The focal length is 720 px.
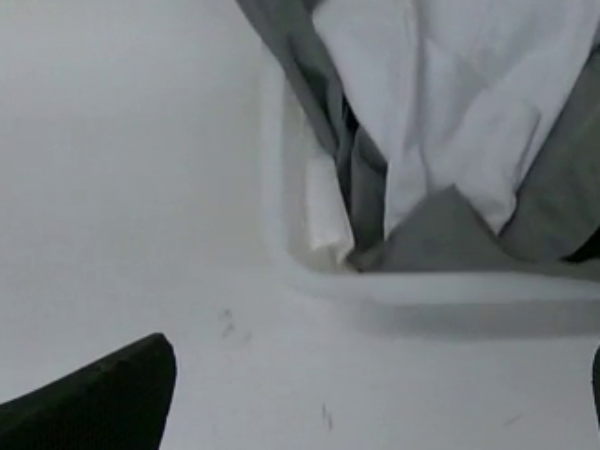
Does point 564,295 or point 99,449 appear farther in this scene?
point 564,295

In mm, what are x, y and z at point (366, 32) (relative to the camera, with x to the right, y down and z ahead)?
(42, -120, 451)

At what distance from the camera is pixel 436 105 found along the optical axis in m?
0.44

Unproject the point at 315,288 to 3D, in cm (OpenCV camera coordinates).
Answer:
(0.9, 3.4, 38.7)

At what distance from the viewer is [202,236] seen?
0.52 metres

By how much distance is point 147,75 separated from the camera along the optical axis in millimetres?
577

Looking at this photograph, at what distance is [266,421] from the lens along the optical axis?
1.508 ft

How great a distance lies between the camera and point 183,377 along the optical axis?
475 mm

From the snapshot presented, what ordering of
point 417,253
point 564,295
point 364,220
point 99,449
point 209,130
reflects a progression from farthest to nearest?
point 209,130 > point 364,220 > point 417,253 > point 564,295 > point 99,449

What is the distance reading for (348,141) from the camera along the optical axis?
461mm

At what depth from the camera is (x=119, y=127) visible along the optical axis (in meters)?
0.56

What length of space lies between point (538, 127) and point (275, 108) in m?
0.17

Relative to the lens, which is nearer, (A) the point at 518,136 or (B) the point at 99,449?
(B) the point at 99,449

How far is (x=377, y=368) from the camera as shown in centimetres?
46.9

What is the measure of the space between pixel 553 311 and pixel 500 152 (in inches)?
4.79

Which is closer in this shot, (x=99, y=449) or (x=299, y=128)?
(x=99, y=449)

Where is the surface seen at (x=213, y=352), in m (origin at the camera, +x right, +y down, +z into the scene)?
(-0.056, 0.084, 0.481)

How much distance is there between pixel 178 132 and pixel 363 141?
0.16m

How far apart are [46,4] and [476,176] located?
381 millimetres

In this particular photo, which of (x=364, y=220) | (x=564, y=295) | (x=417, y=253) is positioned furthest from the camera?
(x=364, y=220)

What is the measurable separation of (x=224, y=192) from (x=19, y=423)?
0.43 meters

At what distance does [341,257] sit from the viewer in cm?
42.4

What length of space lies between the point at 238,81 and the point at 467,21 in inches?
7.43
